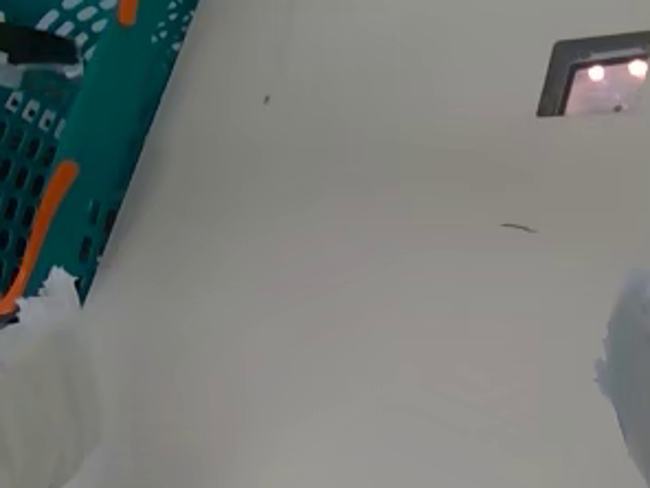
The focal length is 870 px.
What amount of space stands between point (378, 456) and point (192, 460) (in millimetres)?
147

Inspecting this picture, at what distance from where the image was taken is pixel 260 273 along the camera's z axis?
594 mm

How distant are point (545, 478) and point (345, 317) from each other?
0.17 metres

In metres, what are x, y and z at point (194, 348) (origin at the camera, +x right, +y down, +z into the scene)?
(-0.090, 0.073, 0.604)

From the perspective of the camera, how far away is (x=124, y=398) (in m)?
0.63

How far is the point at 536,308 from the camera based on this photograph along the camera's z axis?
0.45m

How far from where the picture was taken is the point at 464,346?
470 mm

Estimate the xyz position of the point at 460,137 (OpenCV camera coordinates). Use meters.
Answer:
(0.083, -0.065, 0.534)

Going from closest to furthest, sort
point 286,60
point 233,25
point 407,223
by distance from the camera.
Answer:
1. point 407,223
2. point 286,60
3. point 233,25

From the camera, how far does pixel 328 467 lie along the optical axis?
1.617ft

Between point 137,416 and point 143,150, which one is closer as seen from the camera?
point 137,416

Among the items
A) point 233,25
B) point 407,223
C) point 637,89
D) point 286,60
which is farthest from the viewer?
point 233,25

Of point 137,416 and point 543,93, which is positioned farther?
point 137,416

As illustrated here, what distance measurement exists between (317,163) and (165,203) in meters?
0.15

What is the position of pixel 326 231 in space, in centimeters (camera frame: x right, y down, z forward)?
(0.1, -0.7, 57.1)

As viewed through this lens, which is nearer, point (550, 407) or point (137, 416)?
point (550, 407)

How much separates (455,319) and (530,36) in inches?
7.24

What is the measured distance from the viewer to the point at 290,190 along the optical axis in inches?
23.92

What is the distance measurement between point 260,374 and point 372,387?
0.09m

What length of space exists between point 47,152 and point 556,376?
65.4 centimetres

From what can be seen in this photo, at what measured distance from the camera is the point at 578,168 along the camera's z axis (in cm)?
47.3

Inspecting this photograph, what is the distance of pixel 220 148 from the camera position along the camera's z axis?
676 mm

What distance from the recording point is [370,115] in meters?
0.59
